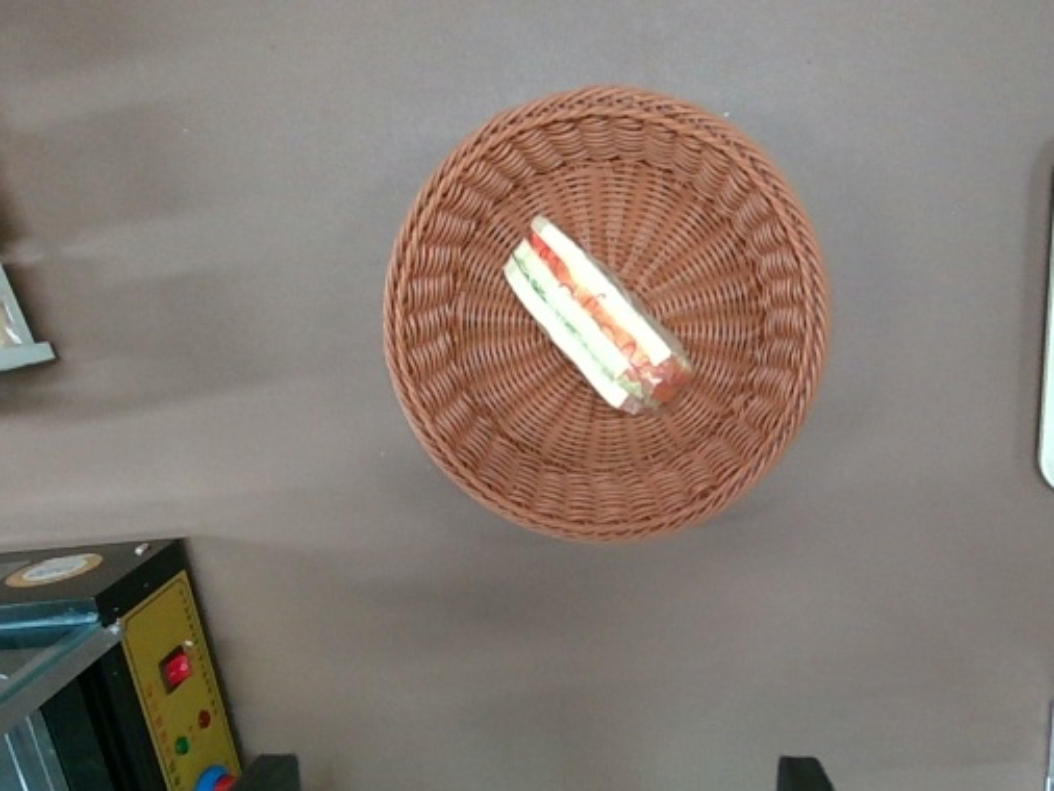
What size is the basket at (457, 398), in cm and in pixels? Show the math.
Physical size ≈ 29.3 cm
Opposite edges: (606, 88), (606, 540)
Size in the image = 540 - 88 = 452 px
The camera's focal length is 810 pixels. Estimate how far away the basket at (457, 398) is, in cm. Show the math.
Distance = focal length · physical size / size in the image = 810 · 29.3 / 452 = 52.5 cm
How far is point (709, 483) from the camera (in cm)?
57.8
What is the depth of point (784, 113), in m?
0.545
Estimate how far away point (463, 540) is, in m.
0.639
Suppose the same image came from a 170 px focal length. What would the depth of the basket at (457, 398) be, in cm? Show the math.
Distance = focal length · physical size / size in the image = 170 · 29.3 / 452 = 11.0 cm
